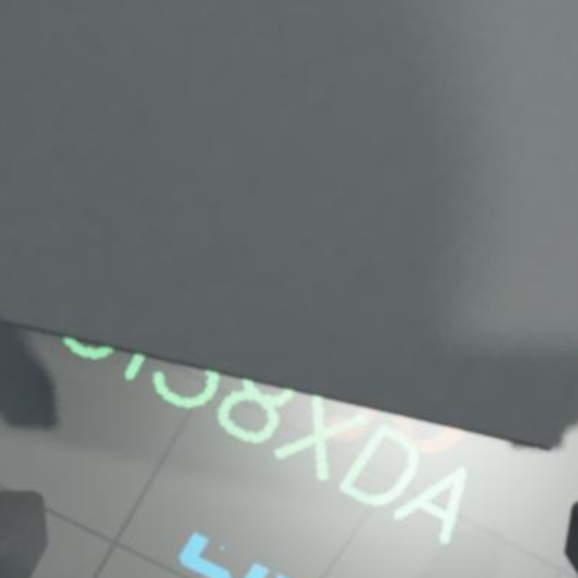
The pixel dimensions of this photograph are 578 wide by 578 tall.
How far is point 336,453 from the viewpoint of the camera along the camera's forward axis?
0.362 ft

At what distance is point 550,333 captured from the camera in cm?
7.4

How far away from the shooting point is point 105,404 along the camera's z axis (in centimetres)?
10.9

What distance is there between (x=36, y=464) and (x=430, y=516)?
0.212 feet

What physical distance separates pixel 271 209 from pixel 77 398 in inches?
2.17

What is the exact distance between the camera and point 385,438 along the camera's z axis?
110 mm

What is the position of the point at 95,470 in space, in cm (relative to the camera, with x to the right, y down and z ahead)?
(-3.1, 2.9, 11.2)

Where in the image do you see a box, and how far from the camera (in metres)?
(280,139), 0.069 metres

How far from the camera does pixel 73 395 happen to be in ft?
0.36

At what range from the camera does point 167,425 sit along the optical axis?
0.11 meters

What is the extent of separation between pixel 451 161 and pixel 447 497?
63mm

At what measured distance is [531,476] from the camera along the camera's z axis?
11.1cm

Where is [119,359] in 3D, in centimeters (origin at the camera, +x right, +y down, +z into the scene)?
(-2.6, 1.1, 10.7)

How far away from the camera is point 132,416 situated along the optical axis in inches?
4.31
